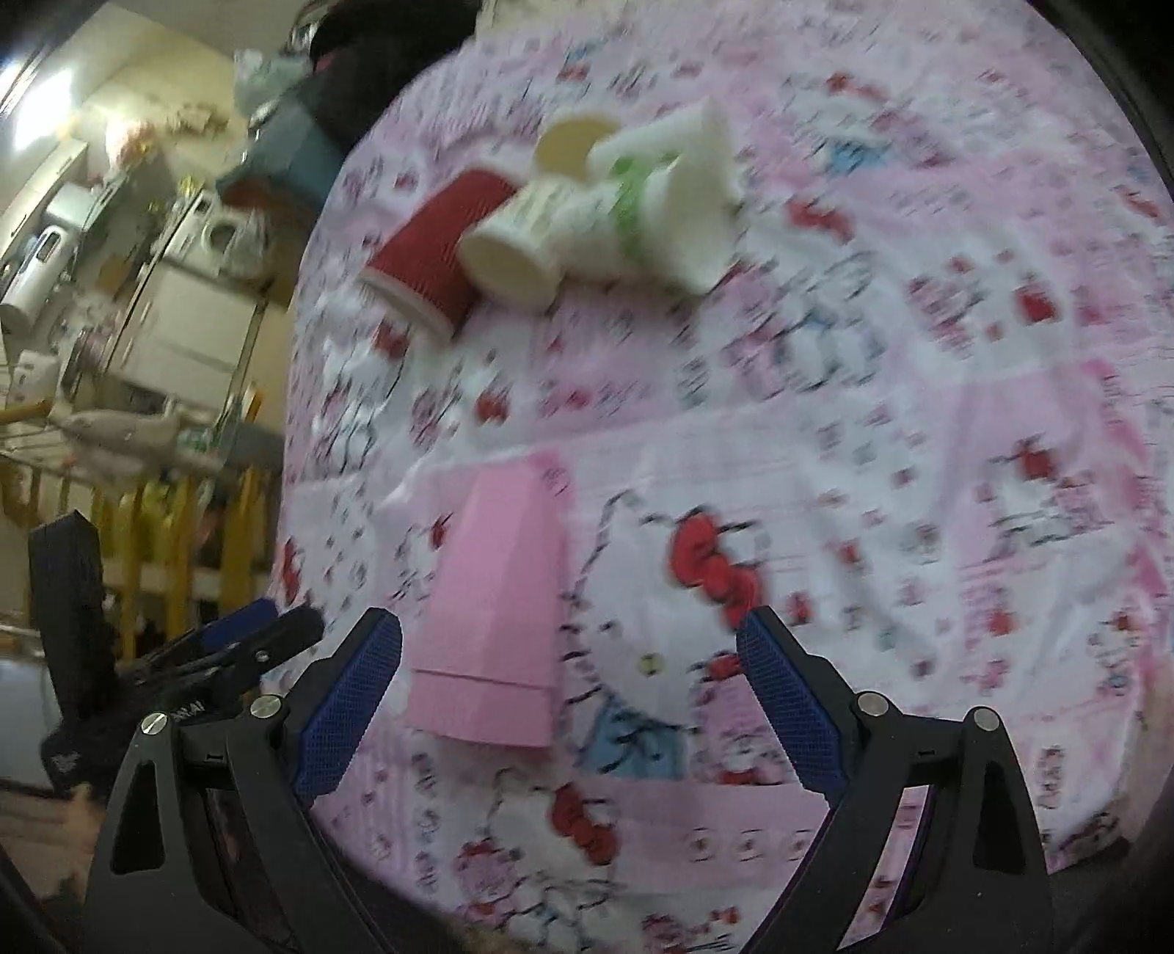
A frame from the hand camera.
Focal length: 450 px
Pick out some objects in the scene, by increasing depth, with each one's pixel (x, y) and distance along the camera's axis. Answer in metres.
- pink paper box: [483, 660], 0.165 m
- white paper cup: [700, 130], 0.182 m
- white paper cup: [673, 223], 0.183 m
- white paper cup: [564, 144], 0.235 m
- white paper cup: [509, 255], 0.236 m
- red paper cup: [418, 269], 0.255 m

